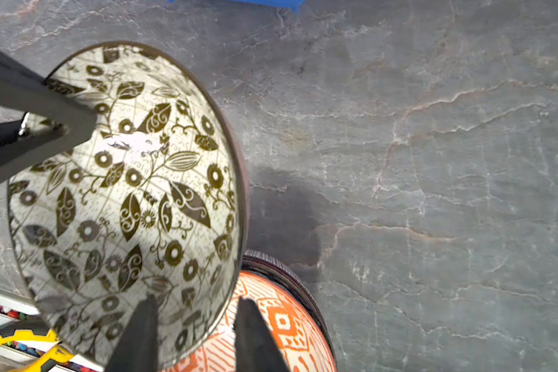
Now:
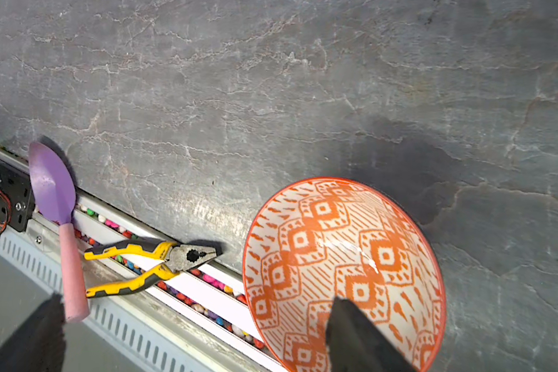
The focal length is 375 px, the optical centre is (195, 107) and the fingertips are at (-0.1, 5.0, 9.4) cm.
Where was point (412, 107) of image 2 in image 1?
[293, 155]
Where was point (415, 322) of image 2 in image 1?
out of view
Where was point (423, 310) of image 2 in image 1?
out of view
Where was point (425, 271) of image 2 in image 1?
[317, 337]
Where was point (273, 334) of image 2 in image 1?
out of view
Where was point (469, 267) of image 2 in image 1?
[350, 298]
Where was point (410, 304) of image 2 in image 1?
[308, 370]
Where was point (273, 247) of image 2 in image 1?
[176, 329]
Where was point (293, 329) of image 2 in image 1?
out of view
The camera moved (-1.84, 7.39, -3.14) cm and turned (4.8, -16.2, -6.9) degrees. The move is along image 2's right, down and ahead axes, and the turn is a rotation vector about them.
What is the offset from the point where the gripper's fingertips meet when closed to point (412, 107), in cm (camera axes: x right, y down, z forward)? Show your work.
Match in image 1: (293, 155)
Lens distortion: small
Corrected for the turn = (293, 155) rotated by (-4.8, 16.2, 6.9) degrees = (412, 216)
Disparity in y = 216 − 107 = 109 px
Pixels from centre = 216 − 107 = 109 px
Depth = (focal length × move down − pixels from centre × move ahead) / disparity = (375 × 7.39 − 109 × (-3.14)) / 109 = (2771.25 − (-342.26)) / 109 = 3113.51 / 109 = 28.6 cm
Right of the camera = (x − centre x) × depth / focal length = (412 − 195) × 28.6 / 375 = 16.5 cm
Down from the camera = (y − centre y) × depth / focal length = (107 − 107) × 28.6 / 375 = 0.0 cm
From the fingertips = (right, down, depth) − fingertips = (16.5, 0.0, 28.6) − (-0.1, 5.0, 9.4) = (16.6, -5.0, 19.2) cm
If I closed now, would that point be between the fingertips? no
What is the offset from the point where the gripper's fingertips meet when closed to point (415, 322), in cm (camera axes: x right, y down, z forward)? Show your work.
Match in image 1: out of view, so can't triangulate
Estimated depth ≈ 22.1 cm
Right of the camera ≈ 12.9 cm
Down from the camera ≈ 11.9 cm
From the fingertips = (right, down, depth) − fingertips = (12.9, 11.9, 22.1) − (-0.1, 5.0, 9.4) = (13.0, 6.9, 12.7) cm
If I closed now, would that point be between the fingertips? no
